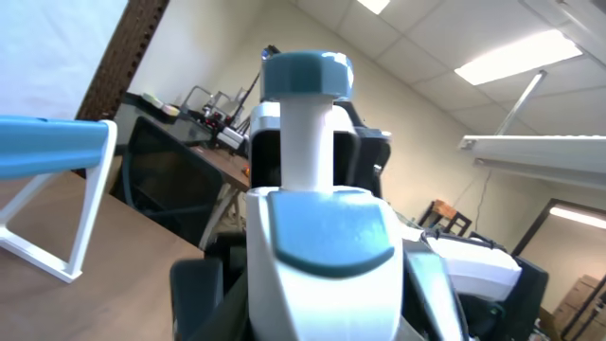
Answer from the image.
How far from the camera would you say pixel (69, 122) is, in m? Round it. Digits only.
0.42
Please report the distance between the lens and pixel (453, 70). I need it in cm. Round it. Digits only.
255
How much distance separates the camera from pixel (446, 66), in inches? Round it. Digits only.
101
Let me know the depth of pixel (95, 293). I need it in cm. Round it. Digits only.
55
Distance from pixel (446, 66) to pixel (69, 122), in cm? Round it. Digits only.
278
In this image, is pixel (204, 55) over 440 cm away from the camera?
No
